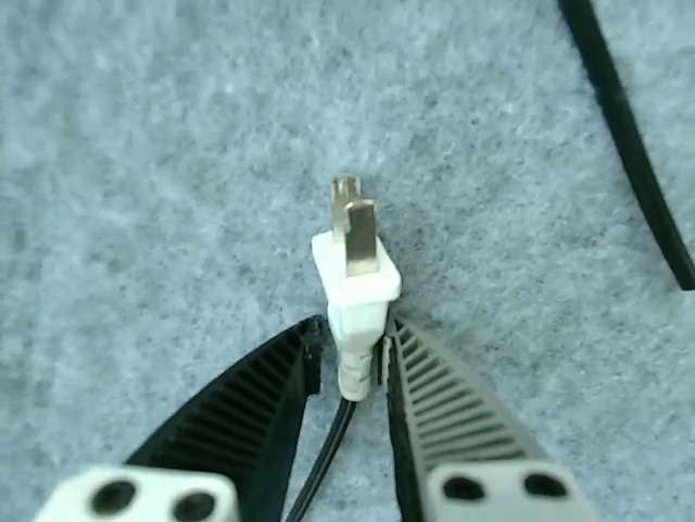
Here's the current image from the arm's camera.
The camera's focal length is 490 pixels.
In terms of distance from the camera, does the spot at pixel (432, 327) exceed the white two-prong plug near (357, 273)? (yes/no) Yes.
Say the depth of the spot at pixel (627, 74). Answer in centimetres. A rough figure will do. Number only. 11
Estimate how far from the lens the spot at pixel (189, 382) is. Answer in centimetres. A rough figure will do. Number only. 12
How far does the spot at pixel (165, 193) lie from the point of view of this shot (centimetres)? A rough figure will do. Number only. 10
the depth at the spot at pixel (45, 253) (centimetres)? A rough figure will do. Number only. 10
